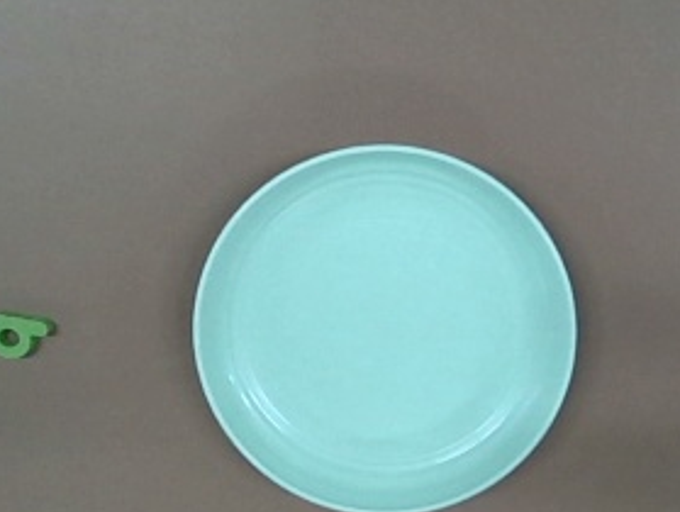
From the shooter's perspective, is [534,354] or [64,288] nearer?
[534,354]

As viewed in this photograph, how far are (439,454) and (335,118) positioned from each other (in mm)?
191

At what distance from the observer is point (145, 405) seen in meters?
0.535

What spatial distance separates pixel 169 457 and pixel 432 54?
266 mm

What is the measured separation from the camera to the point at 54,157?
51.4 cm

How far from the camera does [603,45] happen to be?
478 millimetres

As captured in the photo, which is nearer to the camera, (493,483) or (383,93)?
(383,93)

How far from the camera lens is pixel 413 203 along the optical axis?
1.626 feet

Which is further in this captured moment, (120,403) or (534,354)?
(120,403)

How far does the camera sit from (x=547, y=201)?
0.494 meters

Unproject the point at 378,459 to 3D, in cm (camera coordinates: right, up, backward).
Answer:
(2.2, -11.3, -52.1)

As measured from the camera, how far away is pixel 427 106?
0.492m

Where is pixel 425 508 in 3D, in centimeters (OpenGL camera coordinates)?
(4.6, -13.7, -50.4)

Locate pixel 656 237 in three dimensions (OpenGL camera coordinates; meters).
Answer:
(0.169, 0.010, -0.492)

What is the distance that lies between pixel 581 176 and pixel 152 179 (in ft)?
0.744

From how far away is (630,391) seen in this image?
50.7cm

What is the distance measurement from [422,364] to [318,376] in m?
0.058

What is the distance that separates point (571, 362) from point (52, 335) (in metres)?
0.283

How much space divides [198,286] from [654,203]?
24.8 cm

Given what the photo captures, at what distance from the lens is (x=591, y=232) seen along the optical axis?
0.495 metres

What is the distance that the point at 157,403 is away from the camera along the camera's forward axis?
21.01 inches
